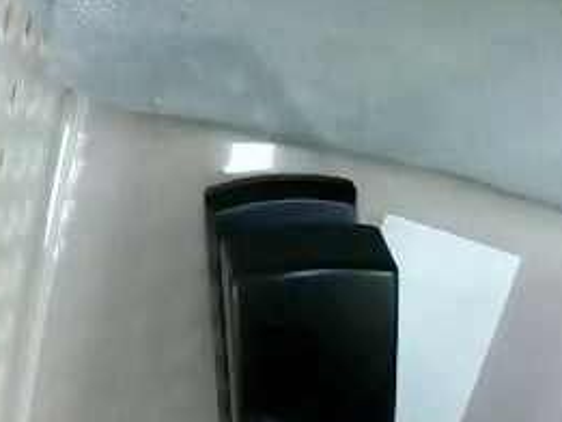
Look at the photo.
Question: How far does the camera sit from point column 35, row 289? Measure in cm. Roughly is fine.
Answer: about 17 centimetres

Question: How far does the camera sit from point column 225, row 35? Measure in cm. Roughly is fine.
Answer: about 12 centimetres

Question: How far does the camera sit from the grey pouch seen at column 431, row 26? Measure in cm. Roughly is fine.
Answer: about 11 centimetres

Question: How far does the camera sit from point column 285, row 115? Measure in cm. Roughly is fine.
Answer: about 14 centimetres

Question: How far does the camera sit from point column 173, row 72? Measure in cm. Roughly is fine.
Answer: about 13 centimetres

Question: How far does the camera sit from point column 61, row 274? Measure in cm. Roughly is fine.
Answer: about 17 centimetres

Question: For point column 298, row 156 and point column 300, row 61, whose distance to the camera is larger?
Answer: point column 298, row 156

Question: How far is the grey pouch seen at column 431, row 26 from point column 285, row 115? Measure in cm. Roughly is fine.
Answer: about 4 centimetres

